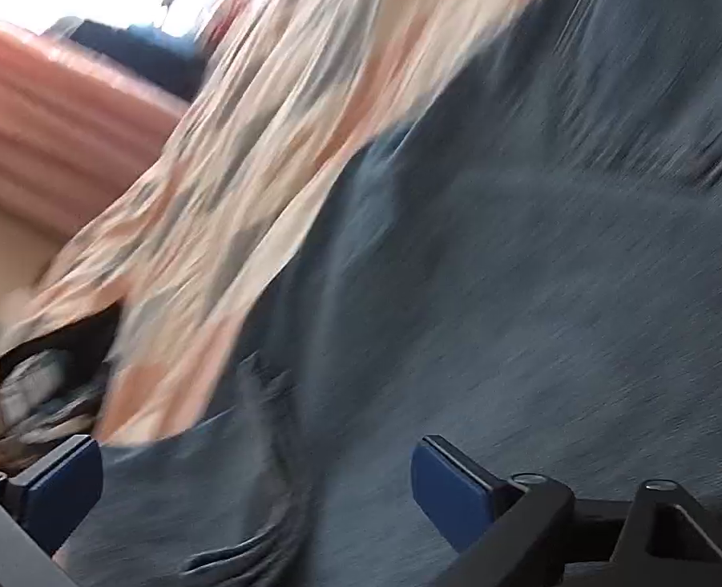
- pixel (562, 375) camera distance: 6.3 inches.
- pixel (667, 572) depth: 2.5 inches.
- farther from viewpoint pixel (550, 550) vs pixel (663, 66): Pixel (663, 66).
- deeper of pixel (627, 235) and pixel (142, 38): Pixel (142, 38).
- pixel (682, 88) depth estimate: 6.3 inches.
